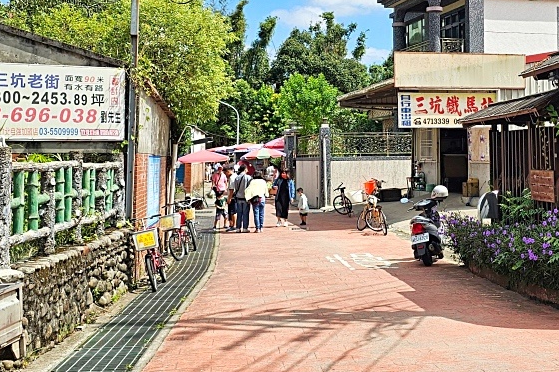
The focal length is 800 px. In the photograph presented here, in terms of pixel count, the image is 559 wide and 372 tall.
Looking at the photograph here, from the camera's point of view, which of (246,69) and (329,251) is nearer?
(329,251)

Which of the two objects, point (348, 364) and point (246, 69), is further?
point (246, 69)

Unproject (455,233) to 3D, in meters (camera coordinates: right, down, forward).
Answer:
(3.01, 0.83, 13.48)

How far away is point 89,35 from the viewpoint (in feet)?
71.0

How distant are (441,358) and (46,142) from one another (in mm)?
7008

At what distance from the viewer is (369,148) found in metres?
30.3

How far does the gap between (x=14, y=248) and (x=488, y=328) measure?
16.8 ft

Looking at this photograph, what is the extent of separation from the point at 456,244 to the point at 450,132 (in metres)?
13.7

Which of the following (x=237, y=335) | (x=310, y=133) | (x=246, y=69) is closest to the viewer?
(x=237, y=335)

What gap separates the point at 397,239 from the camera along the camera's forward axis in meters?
19.3

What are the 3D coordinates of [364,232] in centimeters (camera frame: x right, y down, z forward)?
(223, 121, 2086)

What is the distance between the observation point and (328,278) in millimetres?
13043

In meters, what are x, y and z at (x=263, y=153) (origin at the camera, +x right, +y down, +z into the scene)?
(-0.61, -1.35, 33.27)

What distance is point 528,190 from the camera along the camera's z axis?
12.0 meters

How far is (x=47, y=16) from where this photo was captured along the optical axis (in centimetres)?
2477

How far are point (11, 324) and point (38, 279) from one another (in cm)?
268

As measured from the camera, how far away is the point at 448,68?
24155 millimetres

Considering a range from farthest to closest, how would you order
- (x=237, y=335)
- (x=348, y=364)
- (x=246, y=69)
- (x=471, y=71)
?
1. (x=246, y=69)
2. (x=471, y=71)
3. (x=237, y=335)
4. (x=348, y=364)

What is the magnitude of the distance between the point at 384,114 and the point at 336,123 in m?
8.03

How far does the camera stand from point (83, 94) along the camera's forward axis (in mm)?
12166

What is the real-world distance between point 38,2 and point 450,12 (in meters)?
14.6

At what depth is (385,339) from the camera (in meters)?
8.42

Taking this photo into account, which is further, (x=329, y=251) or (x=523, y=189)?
(x=329, y=251)
